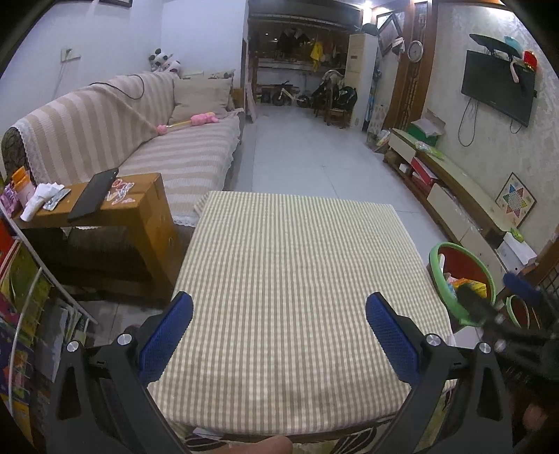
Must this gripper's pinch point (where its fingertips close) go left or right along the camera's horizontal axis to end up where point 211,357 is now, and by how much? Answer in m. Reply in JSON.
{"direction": "left", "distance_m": 0.107}

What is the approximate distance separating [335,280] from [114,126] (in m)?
1.150

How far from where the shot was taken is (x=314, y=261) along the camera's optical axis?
17.82 inches

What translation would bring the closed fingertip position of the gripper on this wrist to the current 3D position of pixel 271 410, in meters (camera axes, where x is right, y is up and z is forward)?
(-0.010, -0.220, 0.106)

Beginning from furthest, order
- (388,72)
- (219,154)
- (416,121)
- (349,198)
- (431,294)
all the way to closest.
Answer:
(388,72)
(416,121)
(349,198)
(219,154)
(431,294)

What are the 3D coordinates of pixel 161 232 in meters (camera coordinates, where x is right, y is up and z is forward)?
(-0.246, 0.006, 0.404)

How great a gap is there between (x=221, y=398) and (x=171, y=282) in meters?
0.294

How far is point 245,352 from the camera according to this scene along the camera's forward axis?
0.998 feet

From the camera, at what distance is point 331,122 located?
2964 millimetres

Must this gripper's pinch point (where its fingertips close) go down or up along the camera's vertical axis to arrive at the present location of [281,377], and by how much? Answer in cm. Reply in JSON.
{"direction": "down", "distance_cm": 18.3}

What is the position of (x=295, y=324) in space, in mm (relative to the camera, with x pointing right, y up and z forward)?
(29, -153, 348)

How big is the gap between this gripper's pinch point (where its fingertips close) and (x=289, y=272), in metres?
0.300

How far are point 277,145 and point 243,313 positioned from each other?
2.027m

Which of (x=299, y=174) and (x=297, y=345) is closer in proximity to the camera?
(x=297, y=345)

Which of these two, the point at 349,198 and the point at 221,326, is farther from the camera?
the point at 349,198

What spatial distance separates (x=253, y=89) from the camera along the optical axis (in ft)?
9.692

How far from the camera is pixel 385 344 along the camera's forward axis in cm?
8.6

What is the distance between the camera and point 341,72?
2783 millimetres

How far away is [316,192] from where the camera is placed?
147.8 cm

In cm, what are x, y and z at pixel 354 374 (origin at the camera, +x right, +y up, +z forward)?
(12.4, -22.8, 28.3)

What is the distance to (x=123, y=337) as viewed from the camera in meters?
0.063

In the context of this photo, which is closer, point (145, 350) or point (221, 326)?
point (145, 350)

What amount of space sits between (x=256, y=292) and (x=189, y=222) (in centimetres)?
32.7

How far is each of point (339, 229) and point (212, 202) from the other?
1.141ft

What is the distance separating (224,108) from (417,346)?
1825mm

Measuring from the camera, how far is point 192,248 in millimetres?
447

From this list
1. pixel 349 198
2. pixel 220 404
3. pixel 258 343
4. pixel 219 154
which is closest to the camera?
pixel 220 404
